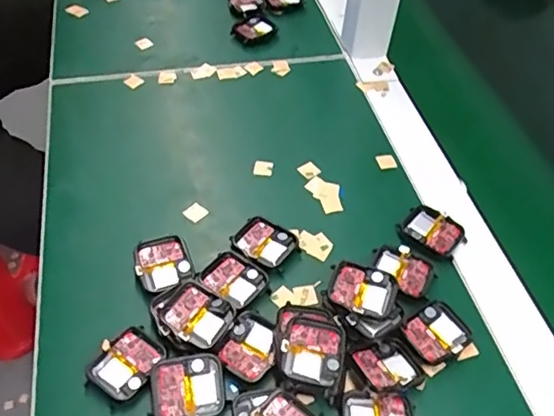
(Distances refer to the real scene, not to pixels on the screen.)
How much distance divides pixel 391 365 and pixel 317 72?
0.325 meters

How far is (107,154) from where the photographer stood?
0.473m

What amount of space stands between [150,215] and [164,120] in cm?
10.8

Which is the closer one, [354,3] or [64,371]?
[64,371]

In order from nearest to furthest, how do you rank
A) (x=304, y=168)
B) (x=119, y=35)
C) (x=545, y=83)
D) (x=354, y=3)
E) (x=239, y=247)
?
(x=239, y=247) < (x=304, y=168) < (x=354, y=3) < (x=119, y=35) < (x=545, y=83)

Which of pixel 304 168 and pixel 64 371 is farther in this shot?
pixel 304 168

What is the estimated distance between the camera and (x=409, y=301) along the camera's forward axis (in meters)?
0.378

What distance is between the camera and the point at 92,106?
51.8 cm

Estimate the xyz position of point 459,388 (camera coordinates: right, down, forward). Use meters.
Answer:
(0.116, 0.115, 0.354)

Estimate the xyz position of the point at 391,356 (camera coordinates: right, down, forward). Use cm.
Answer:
(7.3, 9.6, 35.8)

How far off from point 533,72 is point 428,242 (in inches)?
40.81

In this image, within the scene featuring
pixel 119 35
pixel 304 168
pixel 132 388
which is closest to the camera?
pixel 132 388

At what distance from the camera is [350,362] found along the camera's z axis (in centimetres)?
35.3

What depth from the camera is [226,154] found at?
488 mm

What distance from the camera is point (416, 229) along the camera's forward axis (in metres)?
0.429

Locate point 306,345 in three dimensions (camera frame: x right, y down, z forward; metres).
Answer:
(0.018, 0.084, 0.340)

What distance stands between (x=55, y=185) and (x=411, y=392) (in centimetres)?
31.5

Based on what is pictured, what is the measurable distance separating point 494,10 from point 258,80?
3.330 feet

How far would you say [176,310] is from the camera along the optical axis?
36.1 cm

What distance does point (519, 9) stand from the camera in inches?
53.77

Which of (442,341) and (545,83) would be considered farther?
(545,83)

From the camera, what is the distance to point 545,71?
127.4 cm

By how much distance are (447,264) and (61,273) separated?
0.924 feet
